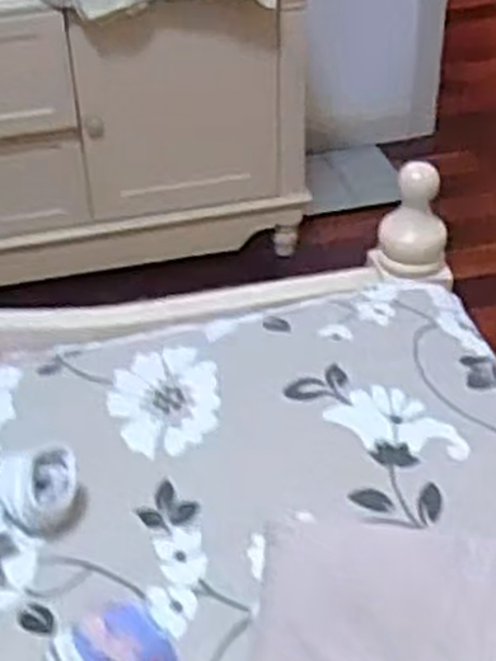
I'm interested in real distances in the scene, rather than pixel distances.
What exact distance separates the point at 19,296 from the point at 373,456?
1134mm

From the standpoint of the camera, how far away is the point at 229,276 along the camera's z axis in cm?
202.9

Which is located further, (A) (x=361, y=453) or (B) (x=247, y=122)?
(B) (x=247, y=122)

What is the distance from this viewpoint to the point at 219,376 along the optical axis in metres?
0.971

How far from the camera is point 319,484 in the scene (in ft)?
2.851

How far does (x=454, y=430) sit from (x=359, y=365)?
0.114 metres

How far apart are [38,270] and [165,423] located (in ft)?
3.423

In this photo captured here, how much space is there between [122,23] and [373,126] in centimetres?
100.1

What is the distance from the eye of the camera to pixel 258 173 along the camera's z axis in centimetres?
190.0

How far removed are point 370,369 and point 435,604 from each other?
29.4 cm

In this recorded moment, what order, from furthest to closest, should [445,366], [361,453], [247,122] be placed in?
[247,122] → [445,366] → [361,453]

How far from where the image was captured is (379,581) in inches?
28.91

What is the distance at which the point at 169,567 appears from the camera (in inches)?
31.83

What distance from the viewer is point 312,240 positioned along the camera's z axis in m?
2.088

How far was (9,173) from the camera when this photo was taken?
1757 millimetres

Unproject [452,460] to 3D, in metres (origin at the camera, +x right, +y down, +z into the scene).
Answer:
(0.178, 0.114, 0.883)

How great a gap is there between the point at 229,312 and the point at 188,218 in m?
0.866

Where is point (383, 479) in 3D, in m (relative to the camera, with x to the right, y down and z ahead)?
(0.117, 0.130, 0.869)

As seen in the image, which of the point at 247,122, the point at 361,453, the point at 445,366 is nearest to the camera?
the point at 361,453

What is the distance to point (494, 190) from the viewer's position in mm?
2244

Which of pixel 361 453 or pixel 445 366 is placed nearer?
pixel 361 453

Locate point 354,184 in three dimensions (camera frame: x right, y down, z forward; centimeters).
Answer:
(23.3, -32.5, 218.0)
